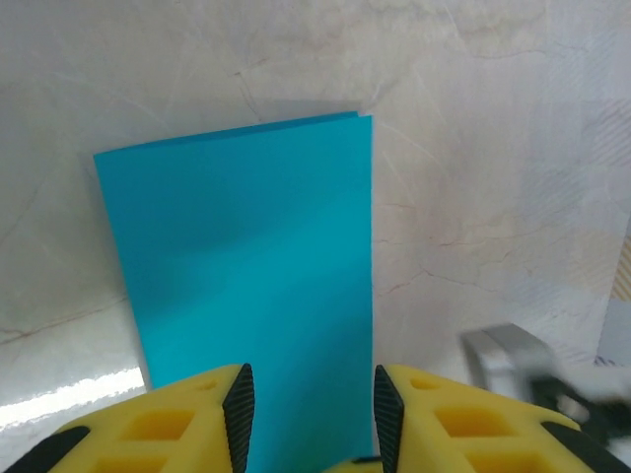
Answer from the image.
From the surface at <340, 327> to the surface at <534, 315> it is 23.3 cm.
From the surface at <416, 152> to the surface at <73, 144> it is 13.8 cm.
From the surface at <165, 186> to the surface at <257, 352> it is 7.0 cm.
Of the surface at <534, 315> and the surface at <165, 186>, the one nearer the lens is the surface at <165, 186>.
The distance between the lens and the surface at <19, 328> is 9.6 cm.
